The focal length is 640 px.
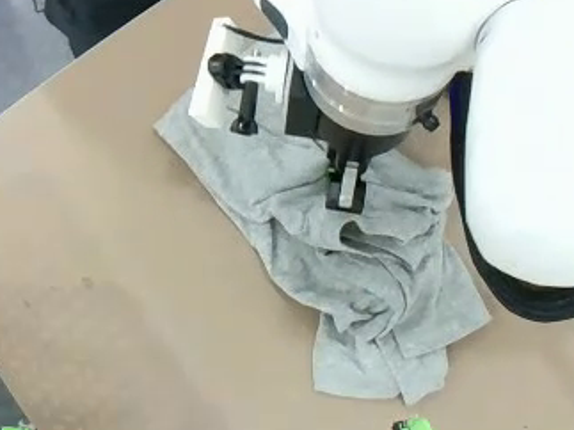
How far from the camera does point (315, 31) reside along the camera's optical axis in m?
0.32

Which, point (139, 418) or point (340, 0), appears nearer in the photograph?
point (340, 0)

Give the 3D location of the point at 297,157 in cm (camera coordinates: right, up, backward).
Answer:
(1.0, 5.0, -55.9)

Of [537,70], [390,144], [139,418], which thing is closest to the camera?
[537,70]

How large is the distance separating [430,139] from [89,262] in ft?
1.11

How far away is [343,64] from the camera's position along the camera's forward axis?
31.0cm

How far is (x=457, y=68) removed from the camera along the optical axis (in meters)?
0.30

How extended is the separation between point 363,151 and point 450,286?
20.3 centimetres

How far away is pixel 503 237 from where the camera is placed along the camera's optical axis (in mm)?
250

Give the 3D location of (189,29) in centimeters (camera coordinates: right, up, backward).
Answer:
(-9.4, 18.4, -61.4)

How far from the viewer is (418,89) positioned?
317 mm

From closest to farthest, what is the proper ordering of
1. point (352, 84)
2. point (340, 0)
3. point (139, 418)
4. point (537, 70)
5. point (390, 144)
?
point (537, 70) < point (340, 0) < point (352, 84) < point (390, 144) < point (139, 418)

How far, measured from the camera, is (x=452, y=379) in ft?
1.82

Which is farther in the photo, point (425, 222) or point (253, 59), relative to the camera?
point (425, 222)

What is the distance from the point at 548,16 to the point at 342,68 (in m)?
0.11

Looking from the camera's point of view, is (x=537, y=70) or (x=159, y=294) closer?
(x=537, y=70)

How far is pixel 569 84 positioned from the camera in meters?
0.23

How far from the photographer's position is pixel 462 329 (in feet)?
1.80

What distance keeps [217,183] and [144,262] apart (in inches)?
3.70

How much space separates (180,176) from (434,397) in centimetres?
30.2

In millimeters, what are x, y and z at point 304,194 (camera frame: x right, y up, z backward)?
(16, 18, -553)

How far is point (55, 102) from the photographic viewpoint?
582mm

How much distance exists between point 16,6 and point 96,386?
4.544 feet
